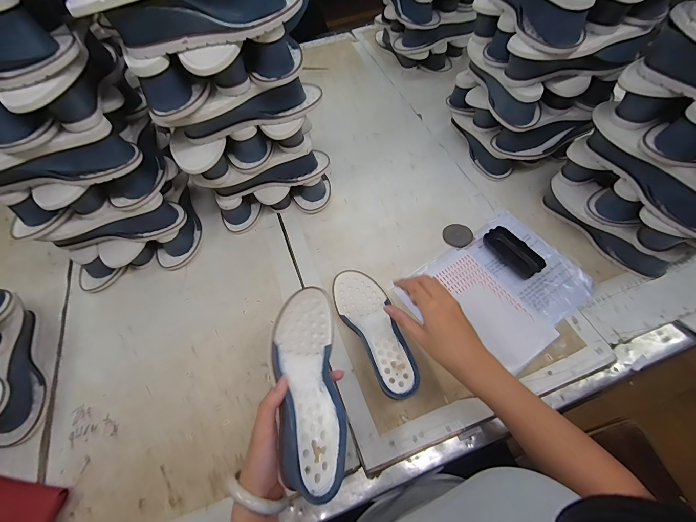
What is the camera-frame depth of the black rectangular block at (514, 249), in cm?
58.4
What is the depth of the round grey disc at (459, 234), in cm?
62.3
